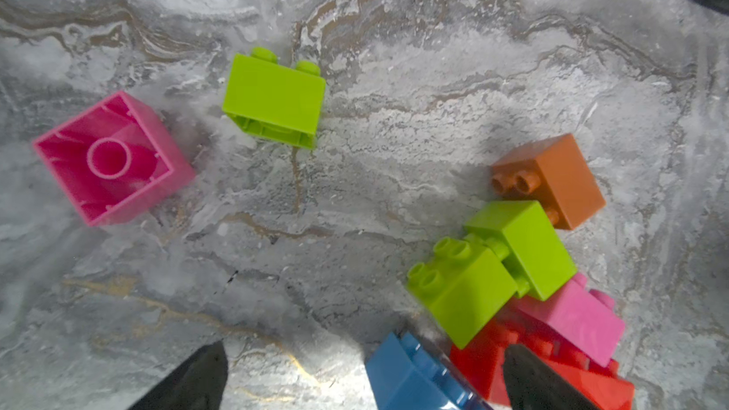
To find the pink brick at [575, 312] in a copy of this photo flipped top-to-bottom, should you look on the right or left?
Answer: Right
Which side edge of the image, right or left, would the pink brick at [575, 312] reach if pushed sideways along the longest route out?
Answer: Left
